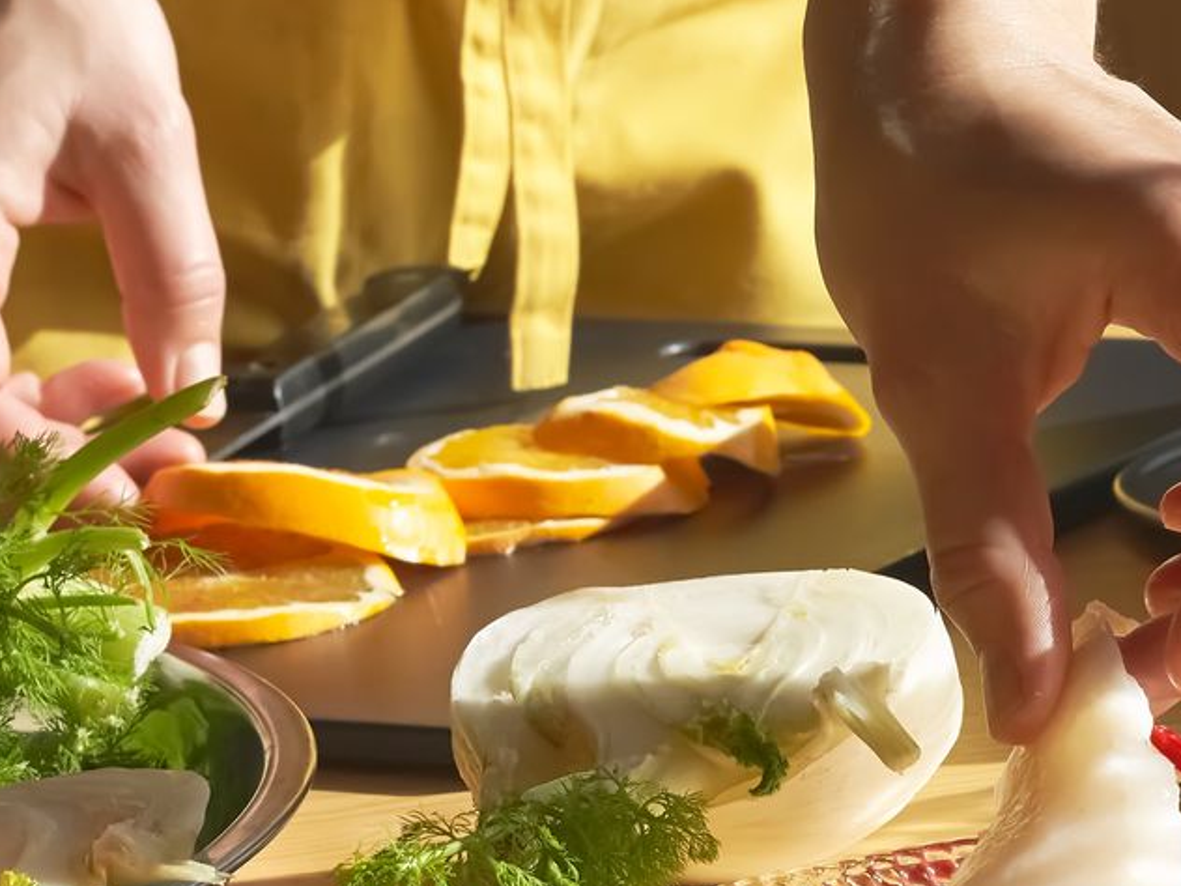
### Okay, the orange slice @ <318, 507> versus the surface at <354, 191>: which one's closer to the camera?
the orange slice @ <318, 507>

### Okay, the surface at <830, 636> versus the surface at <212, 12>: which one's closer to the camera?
the surface at <830, 636>

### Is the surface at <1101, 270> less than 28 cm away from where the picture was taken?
no

